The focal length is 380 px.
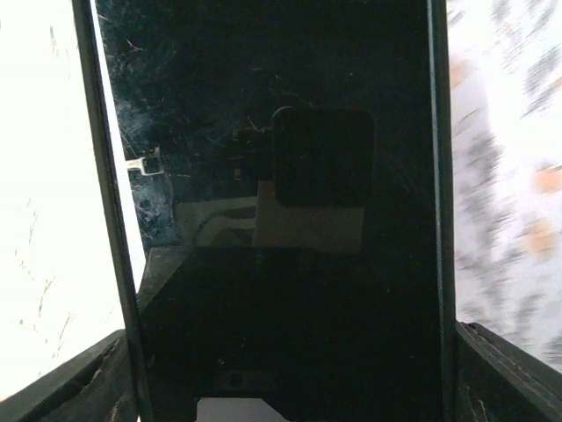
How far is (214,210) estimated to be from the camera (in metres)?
0.080

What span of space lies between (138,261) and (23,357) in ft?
0.436

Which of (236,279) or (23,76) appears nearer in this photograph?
(236,279)

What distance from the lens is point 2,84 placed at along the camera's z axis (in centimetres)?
16.0

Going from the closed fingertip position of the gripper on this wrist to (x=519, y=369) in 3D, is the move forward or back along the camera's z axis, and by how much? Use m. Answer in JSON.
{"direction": "back", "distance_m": 0.031}

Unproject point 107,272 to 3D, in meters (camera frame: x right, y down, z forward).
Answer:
(-0.077, 0.027, 0.168)

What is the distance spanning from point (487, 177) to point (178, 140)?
148mm

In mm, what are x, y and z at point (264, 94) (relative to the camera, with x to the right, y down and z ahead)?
(-3, -24, 76)

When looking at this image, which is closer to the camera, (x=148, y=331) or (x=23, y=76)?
(x=148, y=331)

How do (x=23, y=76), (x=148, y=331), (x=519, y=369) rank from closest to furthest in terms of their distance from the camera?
(x=519, y=369), (x=148, y=331), (x=23, y=76)

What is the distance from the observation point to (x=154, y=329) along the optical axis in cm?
8.5

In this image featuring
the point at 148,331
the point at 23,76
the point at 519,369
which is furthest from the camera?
the point at 23,76

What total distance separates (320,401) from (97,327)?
12.4 cm

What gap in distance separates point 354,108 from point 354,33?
0.57 inches

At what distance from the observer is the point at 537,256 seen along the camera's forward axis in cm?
17.4

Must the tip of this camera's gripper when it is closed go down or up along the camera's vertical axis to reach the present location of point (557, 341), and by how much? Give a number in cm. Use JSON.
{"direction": "down", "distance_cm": 2.9}

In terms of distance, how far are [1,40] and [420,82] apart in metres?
0.172

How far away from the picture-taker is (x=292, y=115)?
77 millimetres

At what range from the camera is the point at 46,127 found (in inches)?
6.39

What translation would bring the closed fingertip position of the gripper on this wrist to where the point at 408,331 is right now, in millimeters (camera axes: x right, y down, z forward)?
(24, -8, -11)

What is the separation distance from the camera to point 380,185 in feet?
0.259

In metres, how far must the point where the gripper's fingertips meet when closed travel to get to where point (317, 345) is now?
0.013

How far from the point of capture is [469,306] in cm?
17.5

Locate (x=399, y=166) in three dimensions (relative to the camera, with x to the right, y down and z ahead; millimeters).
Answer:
(25, -9, 78)

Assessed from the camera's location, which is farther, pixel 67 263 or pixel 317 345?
pixel 67 263

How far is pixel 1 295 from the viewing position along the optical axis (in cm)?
16.7

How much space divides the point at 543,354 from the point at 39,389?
20.8 centimetres
